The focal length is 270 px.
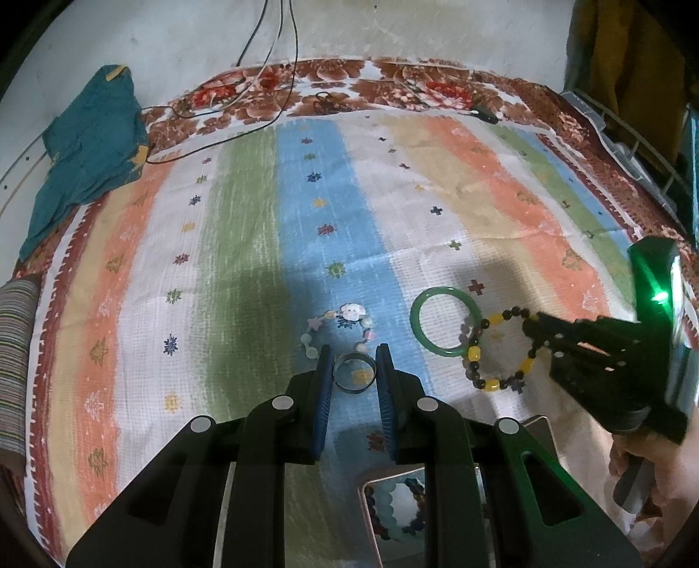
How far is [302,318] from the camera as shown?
0.25 m

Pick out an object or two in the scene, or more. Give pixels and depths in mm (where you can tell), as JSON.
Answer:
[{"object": "thin metal ring", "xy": [355, 375]}, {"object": "striped bedspread", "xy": [245, 245], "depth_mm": 298}]

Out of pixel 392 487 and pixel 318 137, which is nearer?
pixel 392 487

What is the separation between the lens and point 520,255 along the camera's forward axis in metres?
0.29

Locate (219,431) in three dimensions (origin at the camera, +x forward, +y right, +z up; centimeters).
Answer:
(6.5, -4.1, -4.3)

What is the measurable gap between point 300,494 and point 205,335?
171 mm

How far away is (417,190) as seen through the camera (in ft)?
1.16

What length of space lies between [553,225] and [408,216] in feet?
0.83

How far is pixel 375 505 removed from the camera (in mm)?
156

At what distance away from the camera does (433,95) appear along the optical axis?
22.63 inches

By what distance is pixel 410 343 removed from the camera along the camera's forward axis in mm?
239

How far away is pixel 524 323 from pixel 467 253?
0.373 feet

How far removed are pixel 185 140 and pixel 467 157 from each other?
0.61 metres

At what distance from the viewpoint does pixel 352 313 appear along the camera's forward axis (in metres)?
0.25

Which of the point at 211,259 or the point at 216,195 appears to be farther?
the point at 216,195

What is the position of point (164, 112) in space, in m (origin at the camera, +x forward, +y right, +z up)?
(0.505, -0.553, 0.510)

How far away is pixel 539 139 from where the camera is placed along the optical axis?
1.784ft

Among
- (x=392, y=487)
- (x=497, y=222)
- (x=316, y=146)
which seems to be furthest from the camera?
(x=316, y=146)
